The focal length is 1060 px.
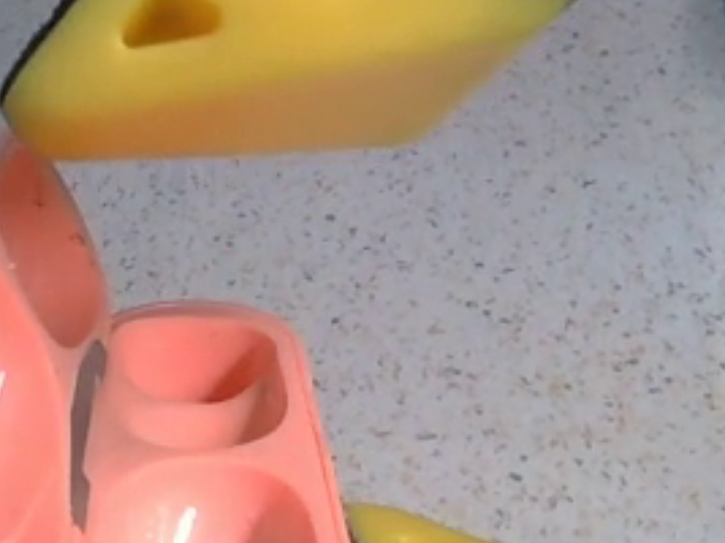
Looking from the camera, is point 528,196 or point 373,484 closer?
point 373,484

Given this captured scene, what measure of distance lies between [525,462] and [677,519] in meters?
0.046

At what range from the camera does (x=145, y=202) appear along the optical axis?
407mm

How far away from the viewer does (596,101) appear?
0.450 metres

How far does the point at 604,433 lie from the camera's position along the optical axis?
36.1 cm

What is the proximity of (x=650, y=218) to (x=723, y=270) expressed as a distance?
0.031 metres

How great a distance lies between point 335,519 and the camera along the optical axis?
0.076m

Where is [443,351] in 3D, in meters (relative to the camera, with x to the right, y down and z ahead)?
(0.027, 0.027, 0.375)

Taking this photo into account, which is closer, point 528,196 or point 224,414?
point 224,414

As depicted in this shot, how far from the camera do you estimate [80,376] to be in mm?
86

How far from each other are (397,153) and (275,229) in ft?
0.201

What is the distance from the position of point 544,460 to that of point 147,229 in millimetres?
163

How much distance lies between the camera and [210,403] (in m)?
0.101

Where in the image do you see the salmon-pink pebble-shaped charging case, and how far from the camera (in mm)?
(137, 536), 74 mm

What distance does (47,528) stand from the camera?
0.066 metres

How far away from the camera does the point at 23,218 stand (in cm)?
8.8

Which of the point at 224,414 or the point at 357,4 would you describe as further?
the point at 224,414

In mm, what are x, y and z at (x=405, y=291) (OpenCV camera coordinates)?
(14, 7, 389)
